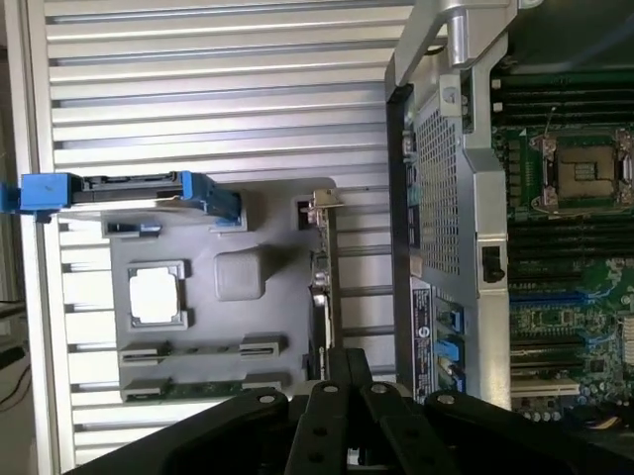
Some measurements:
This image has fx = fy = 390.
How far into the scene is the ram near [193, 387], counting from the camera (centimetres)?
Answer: 36.7 cm.
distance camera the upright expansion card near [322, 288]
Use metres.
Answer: 0.310 m.
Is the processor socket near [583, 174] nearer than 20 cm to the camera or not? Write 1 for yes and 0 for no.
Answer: 0
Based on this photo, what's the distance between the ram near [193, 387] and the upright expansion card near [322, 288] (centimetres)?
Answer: 16.8 cm.
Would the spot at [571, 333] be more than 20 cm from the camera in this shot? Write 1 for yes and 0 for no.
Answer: 1
